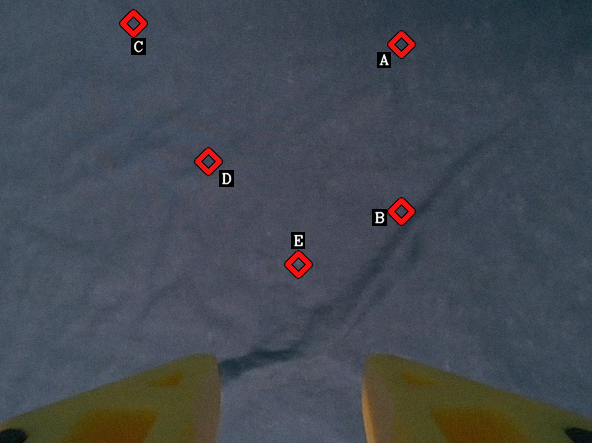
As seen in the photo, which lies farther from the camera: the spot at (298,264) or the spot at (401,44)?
spot at (298,264)
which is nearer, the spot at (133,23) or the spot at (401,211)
spot at (401,211)
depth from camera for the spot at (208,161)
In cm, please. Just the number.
21.2
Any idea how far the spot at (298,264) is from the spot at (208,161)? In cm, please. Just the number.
5.9
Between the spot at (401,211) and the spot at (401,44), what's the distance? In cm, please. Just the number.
6.1
